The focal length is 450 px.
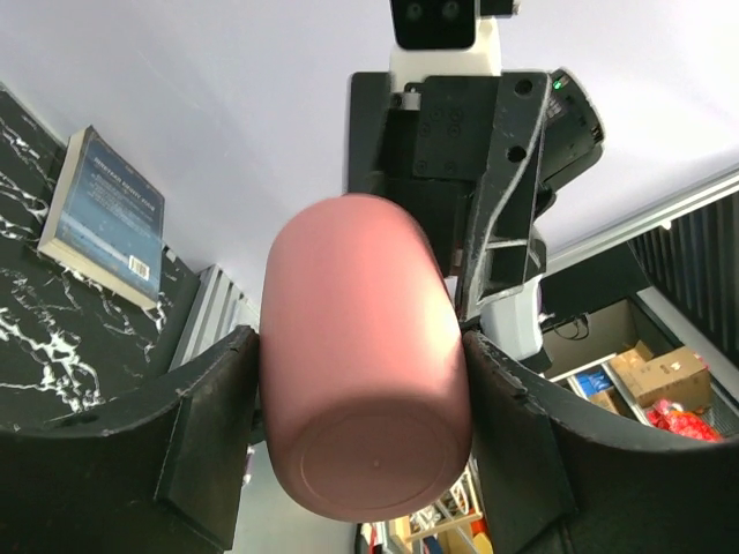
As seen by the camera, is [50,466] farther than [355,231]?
No

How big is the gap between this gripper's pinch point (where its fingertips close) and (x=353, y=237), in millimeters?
34

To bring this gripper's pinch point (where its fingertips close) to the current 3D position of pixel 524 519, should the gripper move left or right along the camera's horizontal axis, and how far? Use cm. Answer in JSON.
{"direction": "right", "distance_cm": 3.2}

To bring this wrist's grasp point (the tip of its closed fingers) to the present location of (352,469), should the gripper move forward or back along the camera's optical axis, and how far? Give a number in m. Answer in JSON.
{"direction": "back", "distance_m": 0.033}

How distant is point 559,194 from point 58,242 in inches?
27.85

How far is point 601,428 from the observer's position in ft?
0.232

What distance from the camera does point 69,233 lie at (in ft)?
1.555

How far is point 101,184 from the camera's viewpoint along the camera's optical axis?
0.560m

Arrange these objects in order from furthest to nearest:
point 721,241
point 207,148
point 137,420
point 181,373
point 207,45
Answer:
point 721,241 → point 207,148 → point 207,45 → point 181,373 → point 137,420

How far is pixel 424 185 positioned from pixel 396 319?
11.3cm

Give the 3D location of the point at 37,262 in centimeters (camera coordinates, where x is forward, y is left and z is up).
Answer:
(45.1, 33.8, 1.9)

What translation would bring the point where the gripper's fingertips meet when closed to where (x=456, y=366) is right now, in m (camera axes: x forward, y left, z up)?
(-0.027, -0.025, -0.004)

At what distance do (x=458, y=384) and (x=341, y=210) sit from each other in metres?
0.079

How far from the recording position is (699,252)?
3.571 metres

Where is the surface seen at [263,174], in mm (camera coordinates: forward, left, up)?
(693, 165, 164)

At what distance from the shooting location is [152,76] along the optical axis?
1.942 ft

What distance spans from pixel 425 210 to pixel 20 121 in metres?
0.545

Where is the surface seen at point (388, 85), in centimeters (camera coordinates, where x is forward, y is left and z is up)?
(21.3, -0.8, 9.3)

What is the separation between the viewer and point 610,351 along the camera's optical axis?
413.7 centimetres

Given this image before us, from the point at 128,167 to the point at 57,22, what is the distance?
0.183 meters

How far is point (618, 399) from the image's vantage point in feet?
12.197

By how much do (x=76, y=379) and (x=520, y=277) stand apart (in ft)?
1.408

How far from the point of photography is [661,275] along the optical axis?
163.36 inches

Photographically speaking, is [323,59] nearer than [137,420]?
No

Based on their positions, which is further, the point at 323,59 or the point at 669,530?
the point at 323,59

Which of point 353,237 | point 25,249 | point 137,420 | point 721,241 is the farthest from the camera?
point 721,241

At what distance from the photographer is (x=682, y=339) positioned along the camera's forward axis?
3.856m
